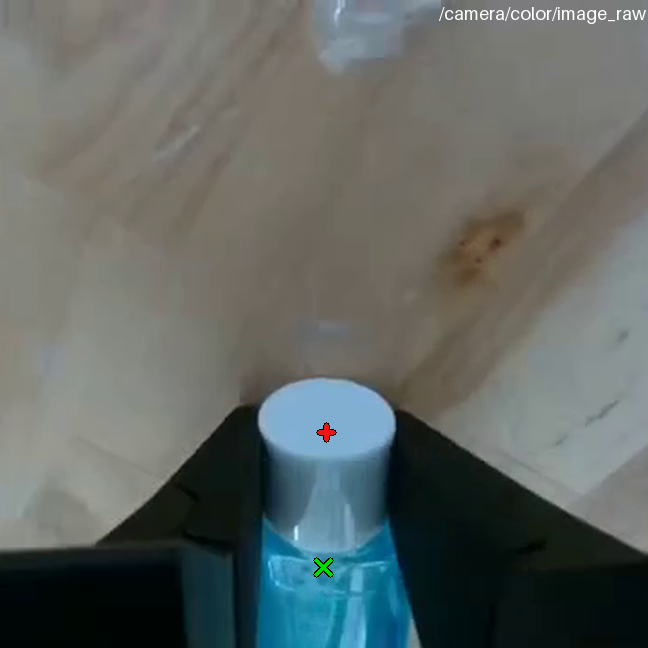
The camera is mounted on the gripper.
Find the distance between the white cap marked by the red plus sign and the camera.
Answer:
Approx. 3.5 in
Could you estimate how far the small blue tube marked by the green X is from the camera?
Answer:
Approx. 3.8 in
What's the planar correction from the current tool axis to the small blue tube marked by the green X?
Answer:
Left by 0.1 in / down by 0.6 in
